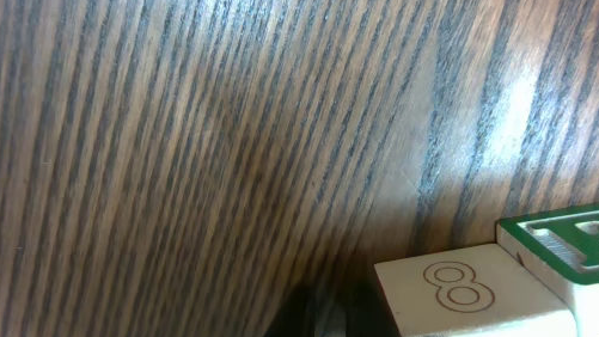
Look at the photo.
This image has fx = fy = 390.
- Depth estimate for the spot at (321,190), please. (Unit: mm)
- The depth is 89 mm.
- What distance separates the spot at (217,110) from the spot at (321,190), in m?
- It's about 0.029 m.
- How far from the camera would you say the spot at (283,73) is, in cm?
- Estimated at 8.3 cm.
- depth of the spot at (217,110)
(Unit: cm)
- The depth is 8.5 cm.
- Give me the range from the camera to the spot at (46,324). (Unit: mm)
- About 98 mm from the camera.
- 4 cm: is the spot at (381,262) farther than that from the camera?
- yes
